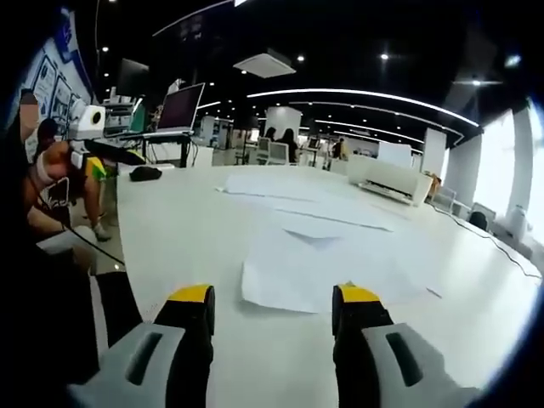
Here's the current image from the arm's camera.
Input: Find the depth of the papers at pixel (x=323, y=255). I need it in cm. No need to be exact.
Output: 21 centimetres.
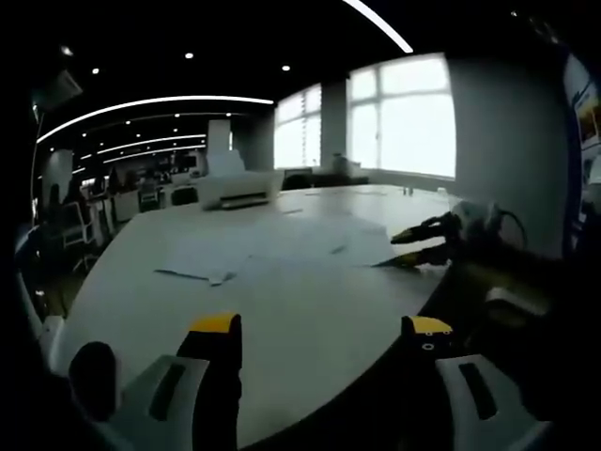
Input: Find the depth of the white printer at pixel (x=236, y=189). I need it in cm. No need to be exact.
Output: 88 centimetres.
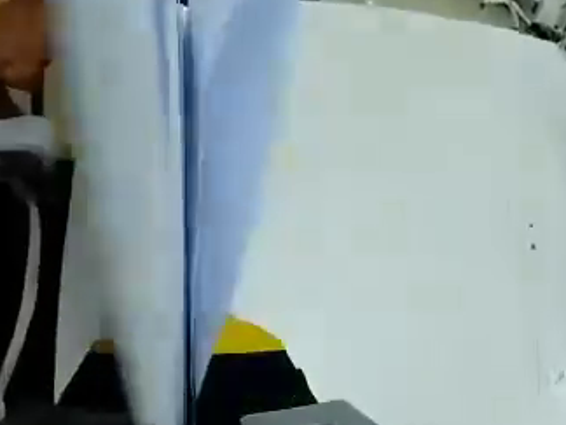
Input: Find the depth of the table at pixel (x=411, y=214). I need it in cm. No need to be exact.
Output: 43 centimetres.
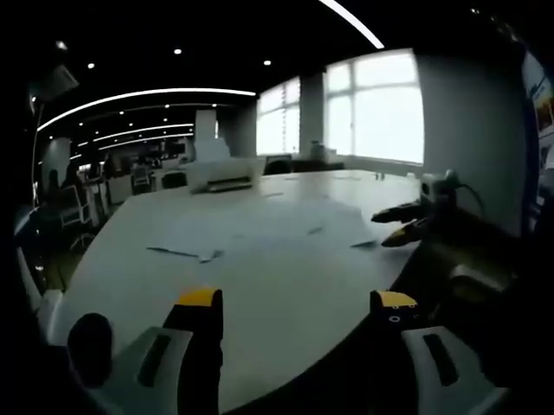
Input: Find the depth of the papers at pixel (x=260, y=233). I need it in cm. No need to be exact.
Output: 39 centimetres.
